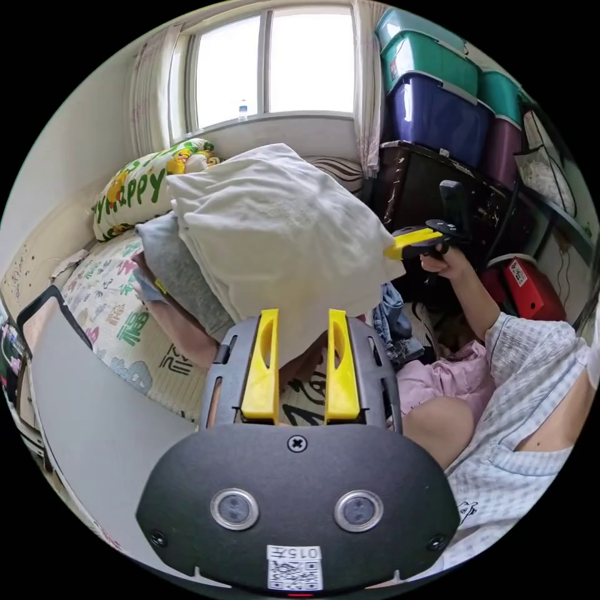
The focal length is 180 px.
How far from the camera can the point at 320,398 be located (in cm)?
21.9

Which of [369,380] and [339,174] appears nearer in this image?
[369,380]

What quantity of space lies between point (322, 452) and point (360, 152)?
123.4 centimetres

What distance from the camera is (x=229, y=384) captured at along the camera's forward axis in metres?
0.069

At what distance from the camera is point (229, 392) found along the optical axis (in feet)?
0.215

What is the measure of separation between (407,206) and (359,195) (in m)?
0.366

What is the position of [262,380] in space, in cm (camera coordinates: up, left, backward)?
(-3.3, 1.8, -7.2)

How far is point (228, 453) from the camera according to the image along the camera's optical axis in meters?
0.040

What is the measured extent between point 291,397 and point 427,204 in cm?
78.9

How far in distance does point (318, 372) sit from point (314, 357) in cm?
2.3

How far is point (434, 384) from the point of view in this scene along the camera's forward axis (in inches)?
14.75

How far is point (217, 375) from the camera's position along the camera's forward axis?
0.236 feet

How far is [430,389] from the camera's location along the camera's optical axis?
1.186ft

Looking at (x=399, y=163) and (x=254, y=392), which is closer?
(x=254, y=392)

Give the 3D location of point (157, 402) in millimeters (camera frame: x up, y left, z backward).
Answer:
(-144, 219, -185)

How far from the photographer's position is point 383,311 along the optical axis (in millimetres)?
469

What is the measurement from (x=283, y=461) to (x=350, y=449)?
0.021m

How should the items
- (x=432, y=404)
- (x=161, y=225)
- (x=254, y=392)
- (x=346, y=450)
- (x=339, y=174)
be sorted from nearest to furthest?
(x=346, y=450) → (x=254, y=392) → (x=161, y=225) → (x=432, y=404) → (x=339, y=174)

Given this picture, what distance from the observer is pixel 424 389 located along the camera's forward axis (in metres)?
0.368

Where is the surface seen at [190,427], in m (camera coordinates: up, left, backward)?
(-0.161, 0.149, -0.171)

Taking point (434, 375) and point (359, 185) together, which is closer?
point (434, 375)

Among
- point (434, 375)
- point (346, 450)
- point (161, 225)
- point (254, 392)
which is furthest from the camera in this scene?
point (434, 375)

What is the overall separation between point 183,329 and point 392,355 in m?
0.508
